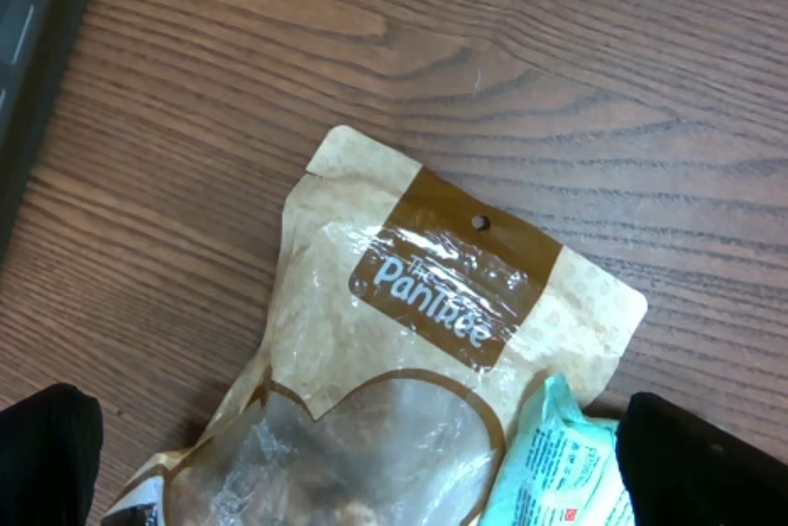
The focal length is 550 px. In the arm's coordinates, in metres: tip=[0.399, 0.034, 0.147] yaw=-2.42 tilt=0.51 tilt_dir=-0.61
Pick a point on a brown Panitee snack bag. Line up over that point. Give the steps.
Brown Panitee snack bag: at (440, 306)
Going straight down, the gripper lands at: (392, 319)
Gap right in the image ≈ 0.019 m
Gap up in the image ≈ 0.005 m
Image right, in the arm's axes = (cos(yaw), sin(yaw)) = (cos(-2.42), sin(-2.42)) = (-0.751, -0.661)
Image up, in the arm's axes = (-sin(yaw), cos(yaw)) = (0.661, -0.751)
Move = gap right · image right + gap up · image up = 0.019 · (-0.751, -0.661) + 0.005 · (0.661, -0.751) = (-0.011, -0.016) m
Target = tip + move = (0.399, 0.034) + (-0.011, -0.016) = (0.388, 0.018) m
Distance to move = √((-0.011)² + (-0.016)²) = 0.019 m
Lined up already (within 0.02 m)? 0.019 < 0.02, so yes
